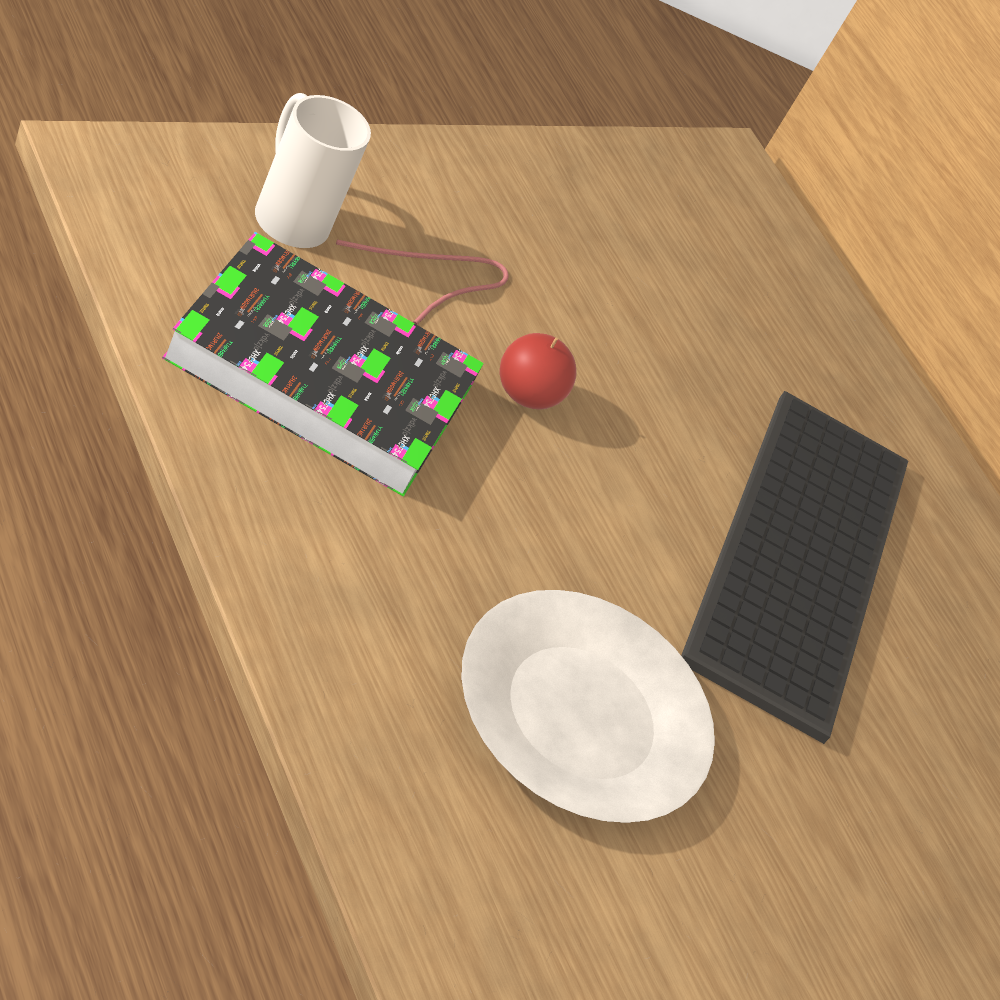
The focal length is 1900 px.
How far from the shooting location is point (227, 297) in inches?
58.94

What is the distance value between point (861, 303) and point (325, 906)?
3.006 ft

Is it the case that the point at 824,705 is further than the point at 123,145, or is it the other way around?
the point at 123,145

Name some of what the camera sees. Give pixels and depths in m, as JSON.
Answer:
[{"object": "mug", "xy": [311, 169], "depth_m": 1.556}]

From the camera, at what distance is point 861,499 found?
5.447 ft

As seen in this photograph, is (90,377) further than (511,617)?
Yes

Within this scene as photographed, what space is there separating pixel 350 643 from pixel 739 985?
361 millimetres

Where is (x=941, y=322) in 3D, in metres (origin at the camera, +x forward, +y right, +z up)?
(1.878, 0.436, 0.175)

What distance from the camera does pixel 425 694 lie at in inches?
53.66

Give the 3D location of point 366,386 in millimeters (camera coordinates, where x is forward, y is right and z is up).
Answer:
(1492, -105, 89)

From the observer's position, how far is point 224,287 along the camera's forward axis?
1503 mm

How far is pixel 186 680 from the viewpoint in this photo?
7.838 ft

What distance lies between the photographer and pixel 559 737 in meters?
1.379

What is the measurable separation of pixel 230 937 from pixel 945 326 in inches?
41.52

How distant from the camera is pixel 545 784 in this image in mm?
1334

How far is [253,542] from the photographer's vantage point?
4.569ft

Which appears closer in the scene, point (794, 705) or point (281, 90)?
point (794, 705)

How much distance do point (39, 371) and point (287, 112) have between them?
3.651 ft
